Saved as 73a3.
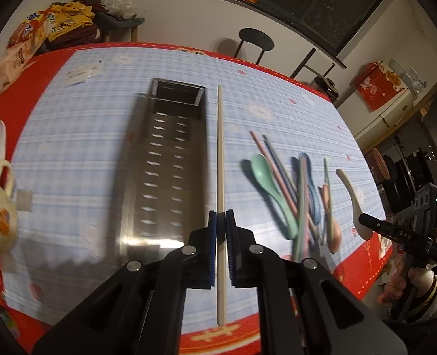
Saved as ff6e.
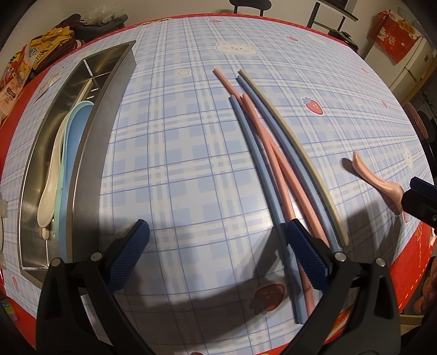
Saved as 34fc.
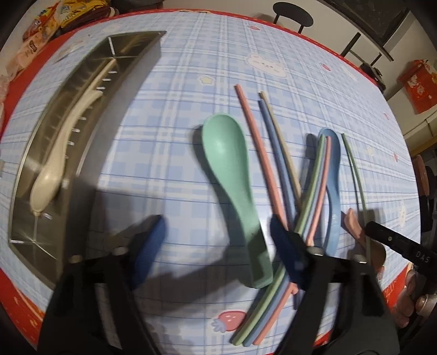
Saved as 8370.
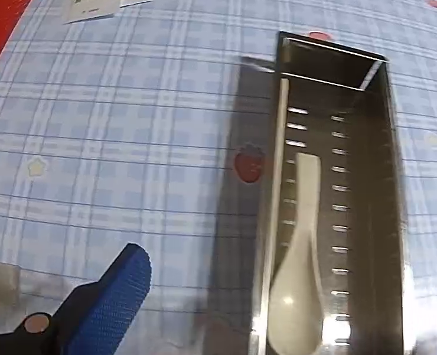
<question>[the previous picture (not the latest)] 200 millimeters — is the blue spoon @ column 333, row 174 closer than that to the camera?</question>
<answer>Yep</answer>
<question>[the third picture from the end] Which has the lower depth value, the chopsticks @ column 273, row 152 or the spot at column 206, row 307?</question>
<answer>The spot at column 206, row 307</answer>
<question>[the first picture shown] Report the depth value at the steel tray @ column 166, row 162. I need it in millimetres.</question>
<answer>About 233 millimeters</answer>
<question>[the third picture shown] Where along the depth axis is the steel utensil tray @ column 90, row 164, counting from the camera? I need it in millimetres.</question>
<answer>About 99 millimeters</answer>
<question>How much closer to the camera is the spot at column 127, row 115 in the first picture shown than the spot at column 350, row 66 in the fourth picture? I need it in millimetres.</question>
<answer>39 millimeters</answer>
